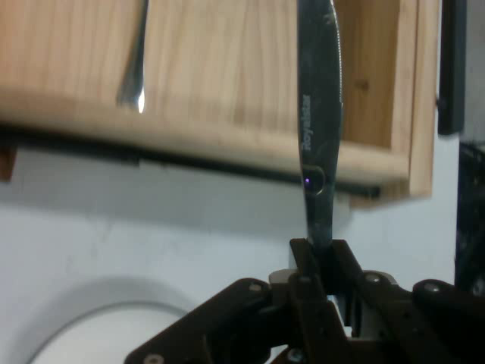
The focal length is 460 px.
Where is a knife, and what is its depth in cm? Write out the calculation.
Pixel: (329, 132)
Edges: (298, 125), (341, 125)
Size in the image = 341 - 298 = 43 px
Actual size ≈ 1.5 cm
Distance from the camera = focal length * actual size / size in the image = 460 * 1.5 / 43 = 16.0 cm
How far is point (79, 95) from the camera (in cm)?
38.9
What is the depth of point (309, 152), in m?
0.16
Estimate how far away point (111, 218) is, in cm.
37.8
